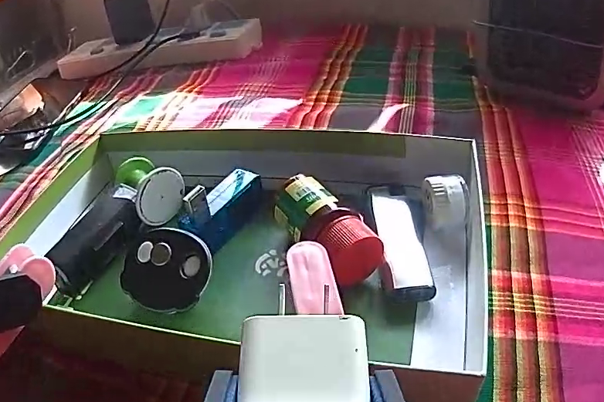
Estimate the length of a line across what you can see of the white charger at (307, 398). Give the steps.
Actual size ≈ 3.2 cm
Edges: (237, 398), (370, 398)
Size in the image = 370 - 237 = 133 px
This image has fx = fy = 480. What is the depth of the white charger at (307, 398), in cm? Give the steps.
Distance = focal length × actual size / size in the image = 480 × 3.2 / 133 = 11.5 cm
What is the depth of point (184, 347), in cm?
17.4
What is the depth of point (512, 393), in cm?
17.4
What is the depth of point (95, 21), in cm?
62.4
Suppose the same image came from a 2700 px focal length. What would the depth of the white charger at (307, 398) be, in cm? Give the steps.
Distance = focal length × actual size / size in the image = 2700 × 3.2 / 133 = 65.0 cm
